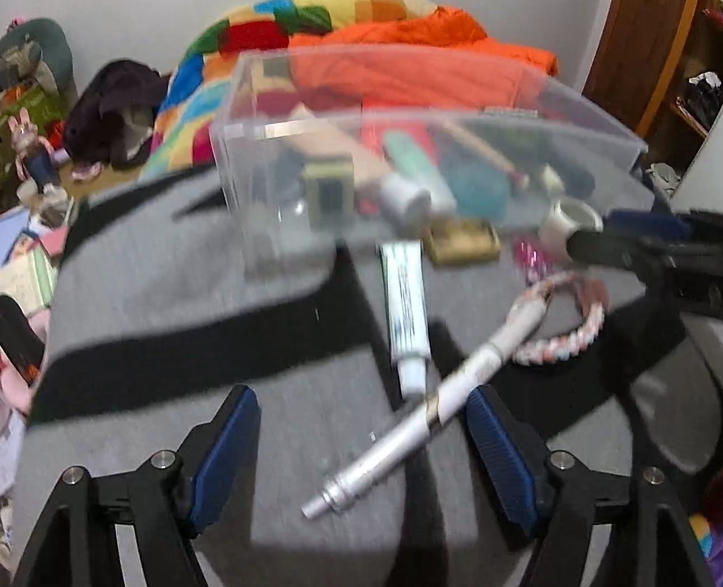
Quick one: point (550, 92) or point (185, 280), which is farther out from the camera? point (550, 92)
Quick one: point (496, 395) or point (643, 389), which is farther out from the camera? point (643, 389)
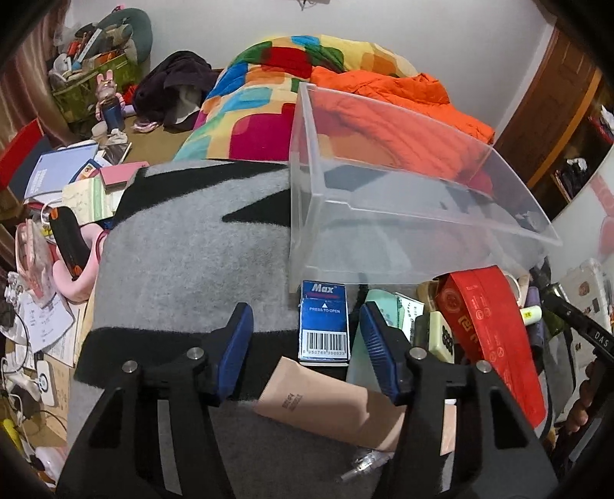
Quick one: point (442, 107) or point (457, 237), which is farther out from the camera? point (442, 107)
Quick one: point (355, 64) or point (383, 400), which is farther out from the camera? point (355, 64)
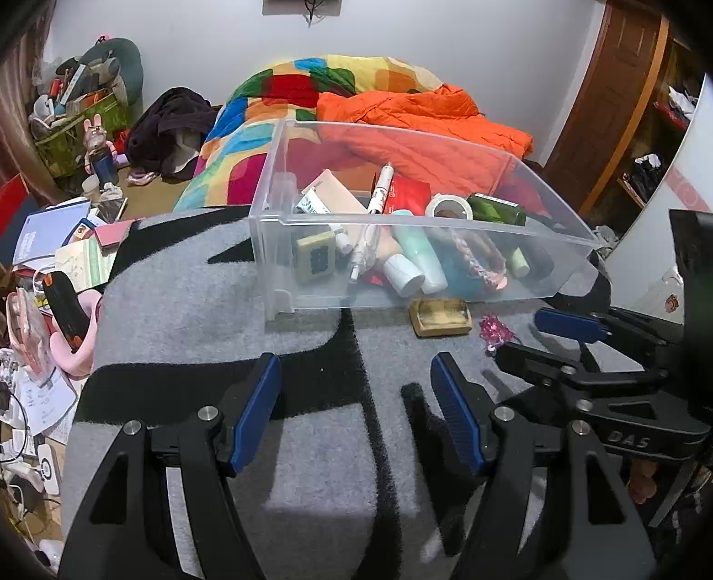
Quick one: point (188, 125) or point (340, 419), which is farther out from the camera? point (188, 125)
Quick one: point (156, 167) or point (250, 61), which is farther out from the camera? point (250, 61)
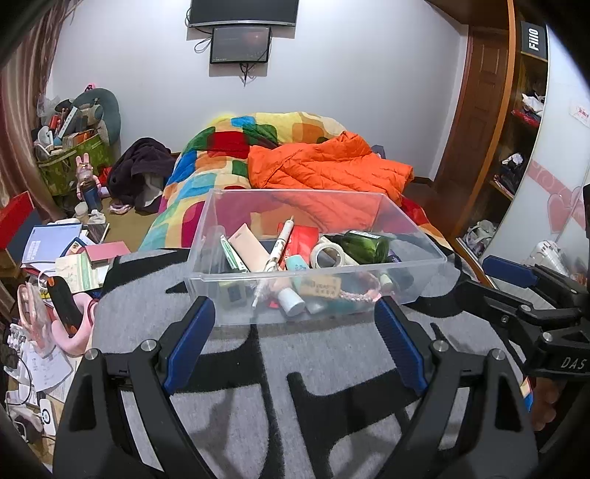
Quick one: point (312, 211) or point (194, 100), which is farther out from the camera? point (194, 100)
Quick one: point (388, 188) or point (297, 192), which is farther out from the camera? point (388, 188)
